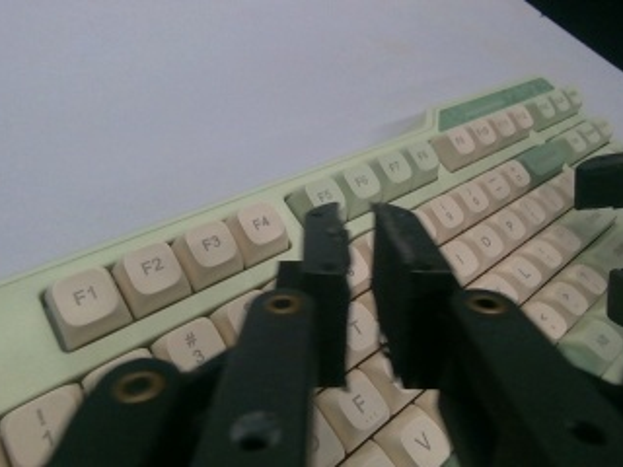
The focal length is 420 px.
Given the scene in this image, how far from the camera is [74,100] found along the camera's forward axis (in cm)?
20.5

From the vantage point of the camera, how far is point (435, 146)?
0.668 feet

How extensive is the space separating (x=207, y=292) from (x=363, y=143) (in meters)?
0.147

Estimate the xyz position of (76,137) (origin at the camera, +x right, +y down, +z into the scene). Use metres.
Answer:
(-0.107, -0.044, 0.193)

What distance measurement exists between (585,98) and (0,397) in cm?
43.5

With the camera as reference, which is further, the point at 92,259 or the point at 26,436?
the point at 92,259

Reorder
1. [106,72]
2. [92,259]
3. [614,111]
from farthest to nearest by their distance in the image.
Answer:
[614,111] > [106,72] > [92,259]

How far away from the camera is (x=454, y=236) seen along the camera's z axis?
17.8 centimetres

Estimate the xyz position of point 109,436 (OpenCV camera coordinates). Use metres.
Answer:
(-0.024, 0.024, 0.050)

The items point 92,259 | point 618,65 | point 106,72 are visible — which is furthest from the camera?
point 618,65

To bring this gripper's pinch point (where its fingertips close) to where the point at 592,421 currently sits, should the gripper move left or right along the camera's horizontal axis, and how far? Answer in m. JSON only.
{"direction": "right", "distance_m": 0.022}

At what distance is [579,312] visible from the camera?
0.555ft

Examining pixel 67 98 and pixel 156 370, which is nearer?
pixel 156 370

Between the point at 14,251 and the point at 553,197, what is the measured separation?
0.774 ft

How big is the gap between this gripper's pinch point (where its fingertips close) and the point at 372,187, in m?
0.062

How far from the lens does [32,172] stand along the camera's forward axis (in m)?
0.176

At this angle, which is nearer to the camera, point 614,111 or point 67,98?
point 67,98

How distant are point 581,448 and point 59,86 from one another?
0.800 ft

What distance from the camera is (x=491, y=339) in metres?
0.063

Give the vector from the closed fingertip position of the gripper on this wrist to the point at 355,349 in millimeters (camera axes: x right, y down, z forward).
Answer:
(4, 35, 23)

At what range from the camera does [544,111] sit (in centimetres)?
24.1

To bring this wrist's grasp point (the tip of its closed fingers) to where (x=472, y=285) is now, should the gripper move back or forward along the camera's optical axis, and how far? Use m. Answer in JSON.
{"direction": "forward", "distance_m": 0.055}

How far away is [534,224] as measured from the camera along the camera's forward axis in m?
0.192

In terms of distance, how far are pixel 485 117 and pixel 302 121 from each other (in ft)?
0.324

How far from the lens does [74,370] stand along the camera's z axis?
4.38 inches

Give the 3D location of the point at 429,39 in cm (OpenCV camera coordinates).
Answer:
(9.6, -15.8, 34.2)

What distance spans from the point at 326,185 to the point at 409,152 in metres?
0.048
